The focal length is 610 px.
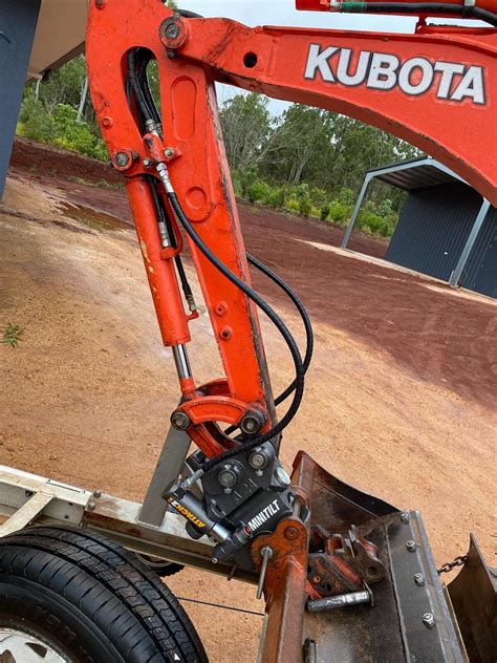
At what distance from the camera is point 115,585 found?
186cm

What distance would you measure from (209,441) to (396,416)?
15.3 ft

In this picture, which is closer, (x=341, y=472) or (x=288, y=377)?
(x=341, y=472)

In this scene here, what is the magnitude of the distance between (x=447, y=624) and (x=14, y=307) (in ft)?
16.3

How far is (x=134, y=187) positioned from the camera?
7.00 feet

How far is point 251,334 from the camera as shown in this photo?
6.92 feet

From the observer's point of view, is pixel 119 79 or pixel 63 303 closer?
pixel 119 79

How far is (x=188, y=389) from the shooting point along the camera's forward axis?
7.11 feet

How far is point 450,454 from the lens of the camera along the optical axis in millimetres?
5965

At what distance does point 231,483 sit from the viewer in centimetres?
210

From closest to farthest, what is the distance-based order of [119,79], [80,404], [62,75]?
[119,79] < [80,404] < [62,75]

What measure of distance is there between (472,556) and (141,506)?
57.4 inches

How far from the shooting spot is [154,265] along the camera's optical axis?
2139 mm

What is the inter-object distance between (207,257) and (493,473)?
15.7ft

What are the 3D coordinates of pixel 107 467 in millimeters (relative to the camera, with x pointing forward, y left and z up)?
(3932, 910, -876)

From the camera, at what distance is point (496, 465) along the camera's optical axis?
605cm

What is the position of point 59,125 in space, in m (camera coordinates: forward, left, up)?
(30.20, 9.38, 10.21)

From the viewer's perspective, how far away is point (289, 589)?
1.98m

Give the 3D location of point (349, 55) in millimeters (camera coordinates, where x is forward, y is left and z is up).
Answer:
(1814, -301, 823)

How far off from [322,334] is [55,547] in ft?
23.6

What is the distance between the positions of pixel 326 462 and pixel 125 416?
65.8 inches

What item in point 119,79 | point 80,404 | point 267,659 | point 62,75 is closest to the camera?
point 267,659

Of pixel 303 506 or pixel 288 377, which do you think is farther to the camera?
pixel 288 377
